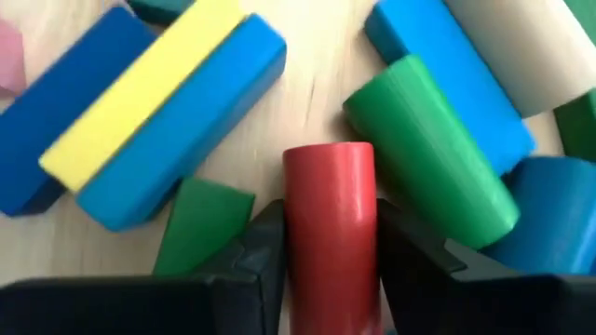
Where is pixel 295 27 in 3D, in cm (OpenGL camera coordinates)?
(-0.1, 5.6, -11.9)

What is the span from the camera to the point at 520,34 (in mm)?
98

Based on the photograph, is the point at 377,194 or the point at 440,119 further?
the point at 377,194

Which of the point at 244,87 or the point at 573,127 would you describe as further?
the point at 573,127

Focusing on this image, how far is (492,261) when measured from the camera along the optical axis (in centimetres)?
6.3

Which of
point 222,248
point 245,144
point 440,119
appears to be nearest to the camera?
point 222,248

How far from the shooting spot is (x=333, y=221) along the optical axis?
84mm

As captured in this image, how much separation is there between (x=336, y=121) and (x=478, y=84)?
0.170 feet

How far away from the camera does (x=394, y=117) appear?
94 mm

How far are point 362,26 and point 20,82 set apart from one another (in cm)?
12.8

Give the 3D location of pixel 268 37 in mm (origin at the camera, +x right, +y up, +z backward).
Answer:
(-8, 39, -90)

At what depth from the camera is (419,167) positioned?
94 mm

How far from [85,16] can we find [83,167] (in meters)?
0.067

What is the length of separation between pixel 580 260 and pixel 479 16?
0.084 meters

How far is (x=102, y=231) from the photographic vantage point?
105 millimetres

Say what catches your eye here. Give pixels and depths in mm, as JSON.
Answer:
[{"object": "yellow bar", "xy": [140, 88], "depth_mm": 84}, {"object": "green wedge", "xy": [201, 223], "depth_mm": 95}, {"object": "red round block", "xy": [331, 223], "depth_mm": 84}, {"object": "green round block", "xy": [428, 177], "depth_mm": 94}]

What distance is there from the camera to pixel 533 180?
102 mm

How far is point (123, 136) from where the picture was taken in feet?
0.272
